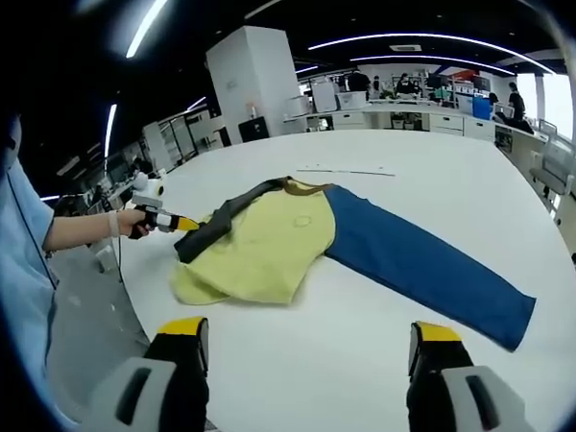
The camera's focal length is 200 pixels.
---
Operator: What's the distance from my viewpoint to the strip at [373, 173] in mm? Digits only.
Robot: 470
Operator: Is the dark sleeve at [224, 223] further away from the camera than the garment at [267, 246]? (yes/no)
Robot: yes
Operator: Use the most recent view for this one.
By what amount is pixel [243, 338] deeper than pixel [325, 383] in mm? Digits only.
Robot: 65
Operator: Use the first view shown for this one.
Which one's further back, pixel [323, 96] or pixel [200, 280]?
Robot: pixel [323, 96]
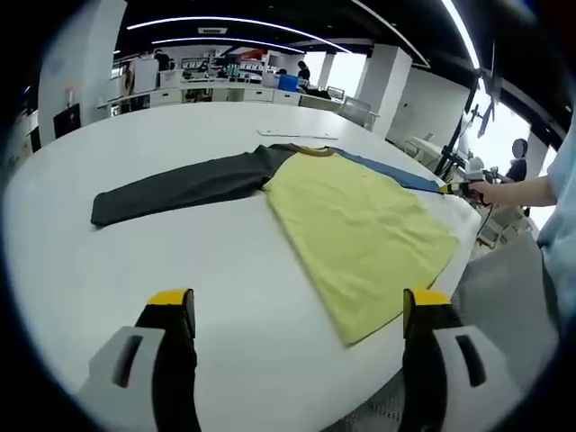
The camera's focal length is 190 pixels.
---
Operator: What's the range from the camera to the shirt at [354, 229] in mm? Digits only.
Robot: 272
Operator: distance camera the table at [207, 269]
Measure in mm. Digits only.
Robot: 173
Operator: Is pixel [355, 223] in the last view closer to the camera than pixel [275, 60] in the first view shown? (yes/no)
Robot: yes
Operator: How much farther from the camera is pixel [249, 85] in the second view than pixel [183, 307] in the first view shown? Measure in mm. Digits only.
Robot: 2030
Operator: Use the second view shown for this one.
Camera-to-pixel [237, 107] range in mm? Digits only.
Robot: 767
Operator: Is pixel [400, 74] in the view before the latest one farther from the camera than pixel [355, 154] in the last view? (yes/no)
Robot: yes
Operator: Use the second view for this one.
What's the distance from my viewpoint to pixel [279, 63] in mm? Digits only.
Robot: 4151
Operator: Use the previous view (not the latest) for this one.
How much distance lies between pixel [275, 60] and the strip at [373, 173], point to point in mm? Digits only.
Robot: 3217
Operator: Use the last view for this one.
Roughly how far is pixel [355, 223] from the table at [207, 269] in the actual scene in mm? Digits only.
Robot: 217
